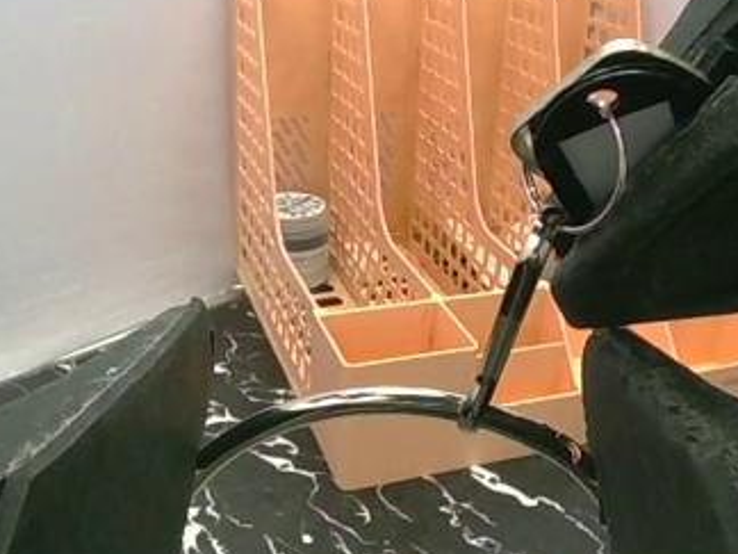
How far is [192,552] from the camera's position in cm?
49.5

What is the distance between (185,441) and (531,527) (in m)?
0.419

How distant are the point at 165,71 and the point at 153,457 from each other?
60.6cm

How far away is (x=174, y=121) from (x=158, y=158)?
3.1 centimetres

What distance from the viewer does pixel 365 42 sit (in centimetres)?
66.9

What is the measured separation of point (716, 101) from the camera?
0.331ft

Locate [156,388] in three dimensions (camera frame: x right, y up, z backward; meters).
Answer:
(-0.028, -0.015, -0.120)

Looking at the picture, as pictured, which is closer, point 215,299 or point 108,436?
point 108,436

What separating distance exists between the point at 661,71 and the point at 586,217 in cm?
2.2

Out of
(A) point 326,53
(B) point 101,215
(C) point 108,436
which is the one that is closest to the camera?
(C) point 108,436

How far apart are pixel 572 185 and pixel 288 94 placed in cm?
65.3

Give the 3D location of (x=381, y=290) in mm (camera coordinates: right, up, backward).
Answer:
(10, -10, -689)

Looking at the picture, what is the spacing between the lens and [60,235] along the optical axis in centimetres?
66.6

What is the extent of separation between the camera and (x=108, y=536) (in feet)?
0.339

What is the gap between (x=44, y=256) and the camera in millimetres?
661

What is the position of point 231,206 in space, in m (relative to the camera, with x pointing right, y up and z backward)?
(-0.118, 0.061, -0.772)

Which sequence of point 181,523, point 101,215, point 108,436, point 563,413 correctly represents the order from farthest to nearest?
point 101,215
point 563,413
point 181,523
point 108,436

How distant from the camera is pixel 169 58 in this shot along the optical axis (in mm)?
683

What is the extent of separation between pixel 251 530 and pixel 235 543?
13mm

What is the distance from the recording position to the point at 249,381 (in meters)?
0.645

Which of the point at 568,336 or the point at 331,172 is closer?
the point at 568,336

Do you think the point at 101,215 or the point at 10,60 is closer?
the point at 10,60

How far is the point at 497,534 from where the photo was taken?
51.5 centimetres
